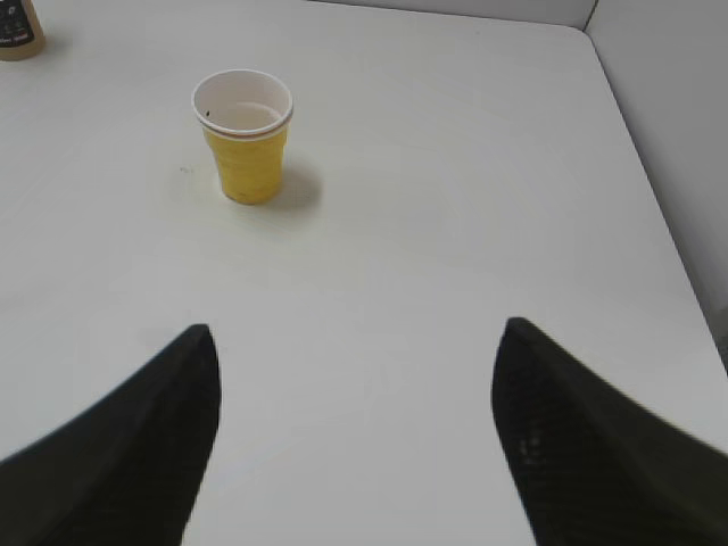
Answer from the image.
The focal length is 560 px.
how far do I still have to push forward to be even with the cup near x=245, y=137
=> To be level with the cup near x=245, y=137, the gripper must still advance 27.7 cm.
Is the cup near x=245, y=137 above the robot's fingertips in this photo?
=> Yes.
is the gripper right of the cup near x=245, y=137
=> yes
